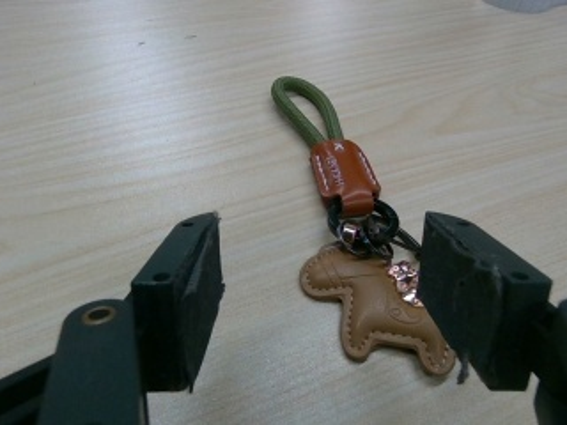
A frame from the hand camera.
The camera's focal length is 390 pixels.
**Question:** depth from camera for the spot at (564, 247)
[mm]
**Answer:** 152 millimeters.

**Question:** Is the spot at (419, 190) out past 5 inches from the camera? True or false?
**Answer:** True.

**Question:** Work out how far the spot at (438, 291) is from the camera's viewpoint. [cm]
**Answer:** 9 centimeters.

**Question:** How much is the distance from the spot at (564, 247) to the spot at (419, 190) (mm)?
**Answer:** 61 millimeters.

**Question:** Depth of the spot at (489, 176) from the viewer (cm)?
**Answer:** 18 centimeters.

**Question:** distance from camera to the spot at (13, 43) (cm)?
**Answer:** 25 centimeters.

